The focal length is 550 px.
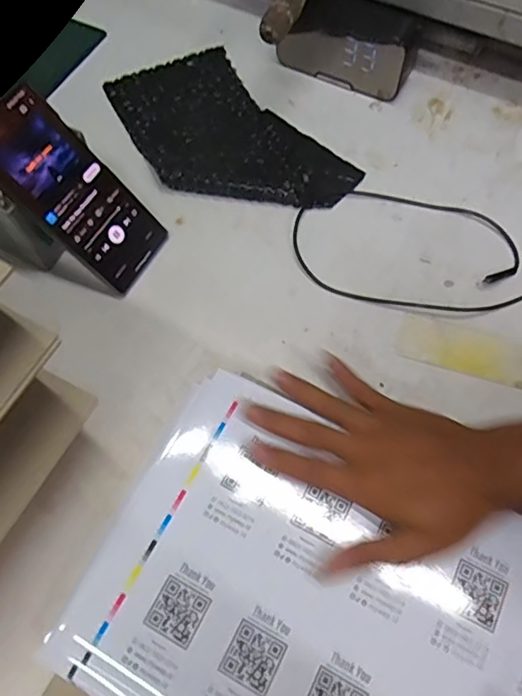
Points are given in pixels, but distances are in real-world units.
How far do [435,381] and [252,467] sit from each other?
163mm

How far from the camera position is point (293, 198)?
50.7cm

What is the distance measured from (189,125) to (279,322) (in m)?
0.245

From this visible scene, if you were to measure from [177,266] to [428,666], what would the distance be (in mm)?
355

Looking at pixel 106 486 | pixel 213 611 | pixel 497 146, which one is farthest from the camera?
pixel 497 146

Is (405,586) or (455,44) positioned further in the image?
(455,44)

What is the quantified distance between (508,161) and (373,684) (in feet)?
1.542

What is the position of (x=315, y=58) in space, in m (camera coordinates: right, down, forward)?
(0.056, -0.302, 0.573)

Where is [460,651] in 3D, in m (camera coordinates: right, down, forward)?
(0.122, 0.186, 0.338)

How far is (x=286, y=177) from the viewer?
1.673 feet

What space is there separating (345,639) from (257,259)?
1.002 ft

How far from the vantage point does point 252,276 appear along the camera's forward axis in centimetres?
48.5

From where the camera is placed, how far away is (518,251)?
1.596 ft

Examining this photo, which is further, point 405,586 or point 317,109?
point 317,109

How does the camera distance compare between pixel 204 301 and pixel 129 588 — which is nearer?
pixel 129 588

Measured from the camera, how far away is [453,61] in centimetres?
59.9

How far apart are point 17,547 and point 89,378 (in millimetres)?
133

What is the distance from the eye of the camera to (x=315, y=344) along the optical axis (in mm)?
449

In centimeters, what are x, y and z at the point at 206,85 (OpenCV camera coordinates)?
(-5.7, -27.8, 58.3)

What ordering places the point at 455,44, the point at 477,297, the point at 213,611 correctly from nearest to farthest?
the point at 213,611 → the point at 477,297 → the point at 455,44

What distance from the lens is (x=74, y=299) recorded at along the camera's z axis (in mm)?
470

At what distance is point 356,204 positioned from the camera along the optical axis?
50.6cm

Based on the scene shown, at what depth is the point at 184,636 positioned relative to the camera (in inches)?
13.51
